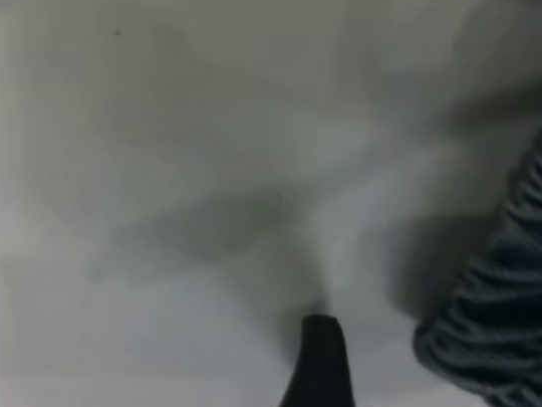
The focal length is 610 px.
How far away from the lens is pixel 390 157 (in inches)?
4.33

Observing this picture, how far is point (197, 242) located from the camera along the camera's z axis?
0.113 metres

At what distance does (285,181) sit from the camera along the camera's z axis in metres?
0.110

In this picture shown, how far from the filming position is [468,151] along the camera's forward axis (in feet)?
0.364

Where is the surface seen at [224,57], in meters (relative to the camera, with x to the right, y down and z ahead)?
(-0.008, -0.024, 0.101)

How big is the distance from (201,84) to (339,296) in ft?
0.161

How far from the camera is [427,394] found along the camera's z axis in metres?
0.132

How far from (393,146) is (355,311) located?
0.113 ft

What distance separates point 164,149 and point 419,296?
0.058 metres

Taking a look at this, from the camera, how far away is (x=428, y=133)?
10.9cm

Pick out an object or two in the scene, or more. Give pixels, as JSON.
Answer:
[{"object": "ruffled waistband", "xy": [514, 344]}]

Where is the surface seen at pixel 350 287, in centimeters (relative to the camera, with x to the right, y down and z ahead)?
(1.6, 1.6, 12.0)

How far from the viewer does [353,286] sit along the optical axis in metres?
0.120

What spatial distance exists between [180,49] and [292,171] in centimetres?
2.8

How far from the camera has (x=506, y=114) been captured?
10.9cm
